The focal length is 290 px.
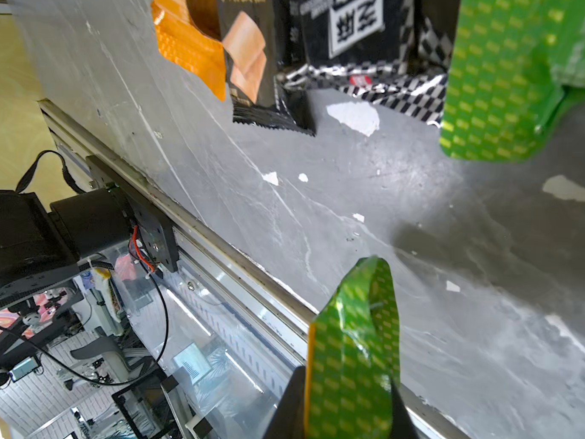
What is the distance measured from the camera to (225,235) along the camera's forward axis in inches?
9.57

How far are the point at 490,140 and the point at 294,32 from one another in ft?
0.25

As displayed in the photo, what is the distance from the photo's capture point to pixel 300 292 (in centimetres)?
19.6

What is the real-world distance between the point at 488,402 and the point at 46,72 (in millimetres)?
606

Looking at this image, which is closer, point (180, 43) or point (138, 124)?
point (180, 43)

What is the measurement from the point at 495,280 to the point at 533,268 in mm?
14

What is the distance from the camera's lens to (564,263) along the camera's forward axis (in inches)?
3.19

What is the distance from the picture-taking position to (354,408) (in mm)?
64

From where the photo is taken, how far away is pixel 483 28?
0.201ft

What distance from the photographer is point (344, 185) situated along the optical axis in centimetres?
13.5

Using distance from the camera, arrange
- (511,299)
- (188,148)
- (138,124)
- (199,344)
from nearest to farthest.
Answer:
(511,299) < (188,148) < (138,124) < (199,344)

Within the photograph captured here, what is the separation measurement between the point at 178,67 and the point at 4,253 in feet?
0.75

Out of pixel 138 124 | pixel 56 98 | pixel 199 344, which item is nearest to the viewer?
pixel 138 124

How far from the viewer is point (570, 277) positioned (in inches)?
3.20

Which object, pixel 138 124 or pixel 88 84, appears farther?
pixel 88 84

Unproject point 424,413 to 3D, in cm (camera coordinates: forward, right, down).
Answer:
(15.1, 7.4, 10.0)

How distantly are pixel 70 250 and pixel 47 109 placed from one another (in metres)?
0.31

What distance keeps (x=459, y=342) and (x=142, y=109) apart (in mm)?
283

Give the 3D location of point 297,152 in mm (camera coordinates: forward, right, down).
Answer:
(149, 4, -33)

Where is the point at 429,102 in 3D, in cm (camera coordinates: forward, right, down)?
(8.6, 4.4, -3.5)

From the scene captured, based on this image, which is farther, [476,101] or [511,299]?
[511,299]

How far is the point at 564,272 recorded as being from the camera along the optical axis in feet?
0.27

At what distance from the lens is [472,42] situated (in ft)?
0.21
